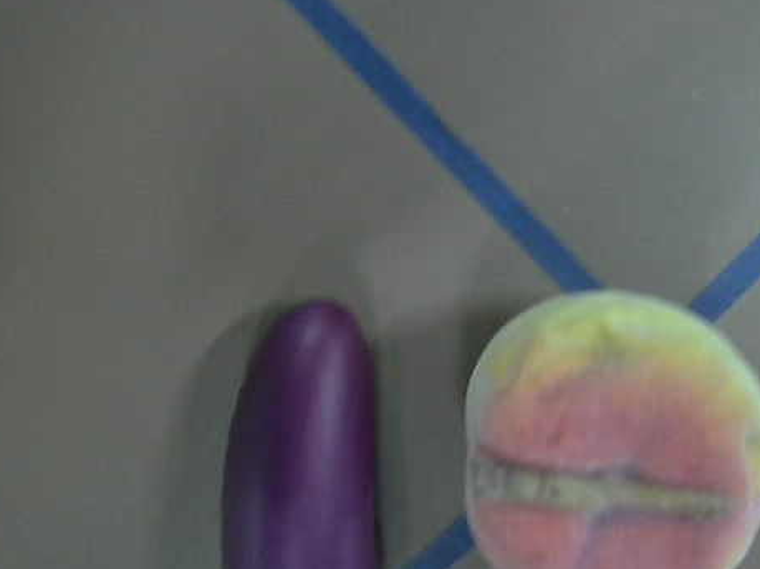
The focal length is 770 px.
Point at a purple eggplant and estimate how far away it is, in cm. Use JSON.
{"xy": [300, 563], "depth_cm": 21.9}
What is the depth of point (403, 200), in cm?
23.9
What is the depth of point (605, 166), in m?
0.24
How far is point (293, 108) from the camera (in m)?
0.23
